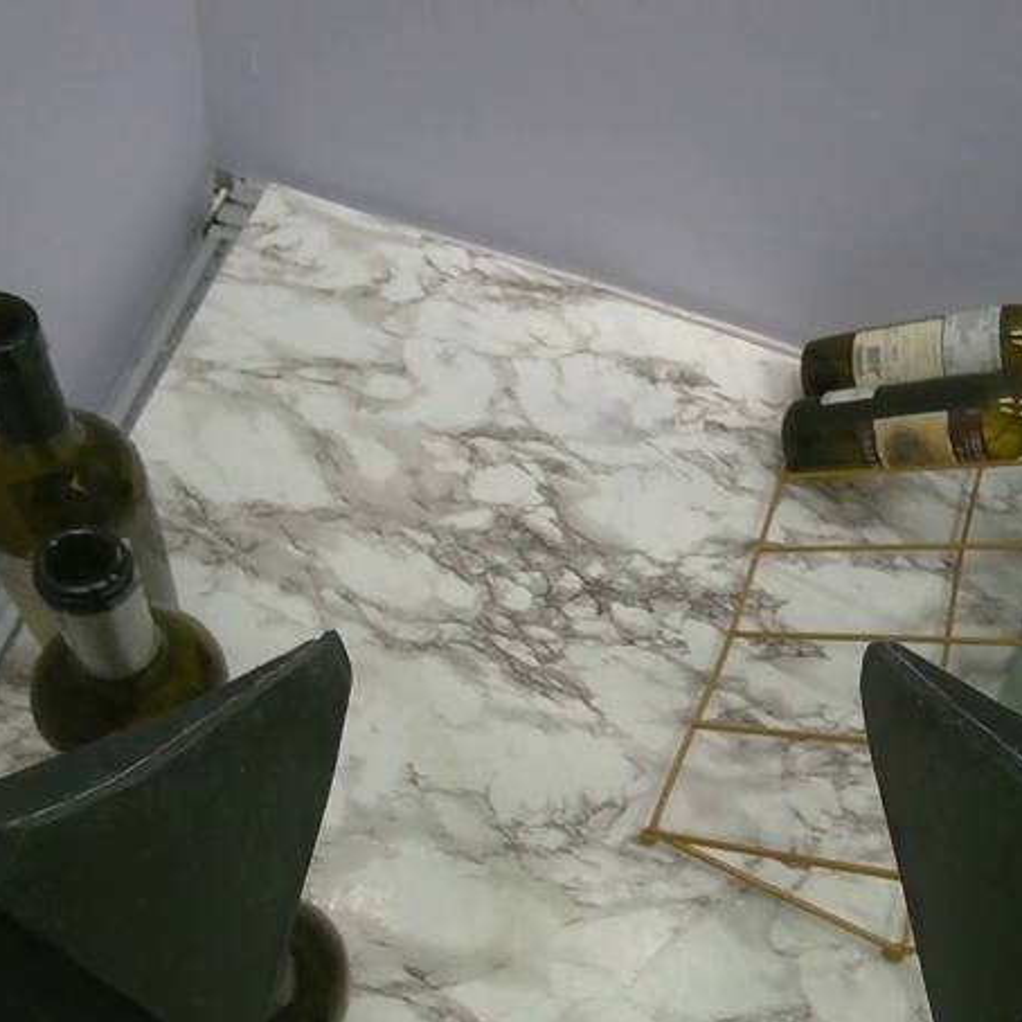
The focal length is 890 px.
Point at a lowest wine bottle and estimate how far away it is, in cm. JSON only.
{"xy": [969, 419], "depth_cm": 68.4}
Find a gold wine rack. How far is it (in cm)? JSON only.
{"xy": [705, 847], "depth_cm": 60.5}
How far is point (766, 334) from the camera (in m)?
0.892
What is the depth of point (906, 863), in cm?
12.5
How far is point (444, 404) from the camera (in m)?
0.721
